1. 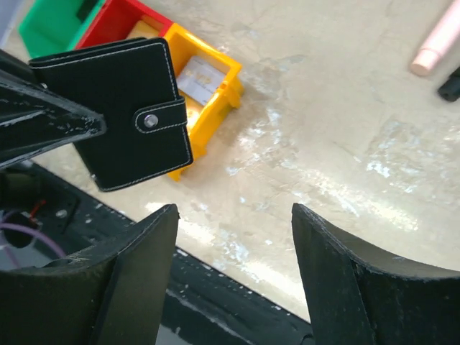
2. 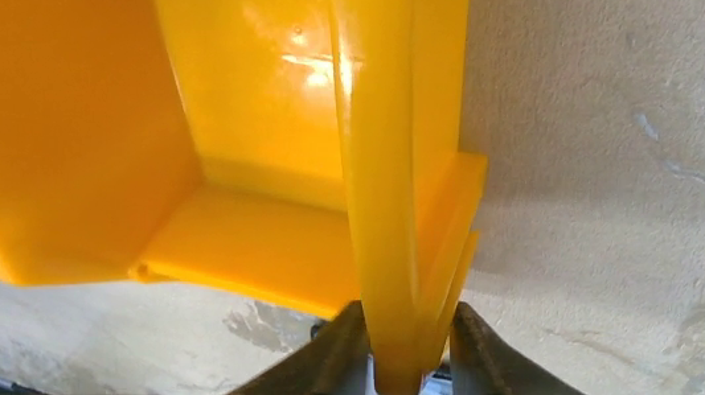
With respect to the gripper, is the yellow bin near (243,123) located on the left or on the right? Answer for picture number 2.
left
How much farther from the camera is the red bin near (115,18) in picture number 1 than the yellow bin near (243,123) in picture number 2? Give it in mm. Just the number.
252
